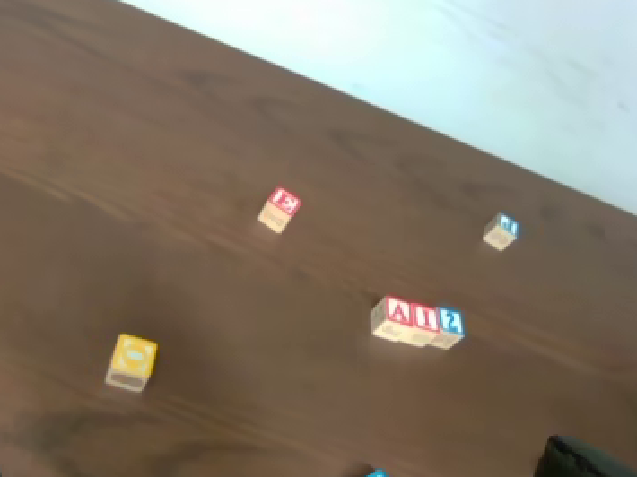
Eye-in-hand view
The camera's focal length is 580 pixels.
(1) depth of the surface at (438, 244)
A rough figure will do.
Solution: 72 centimeters
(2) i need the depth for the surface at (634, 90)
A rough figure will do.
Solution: 87 centimeters
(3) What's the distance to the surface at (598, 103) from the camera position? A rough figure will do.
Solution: 88 centimeters
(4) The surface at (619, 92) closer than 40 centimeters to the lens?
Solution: no
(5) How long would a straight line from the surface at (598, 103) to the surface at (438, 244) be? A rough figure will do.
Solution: 36 centimeters
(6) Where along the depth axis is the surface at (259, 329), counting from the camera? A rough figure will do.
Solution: 53 centimeters
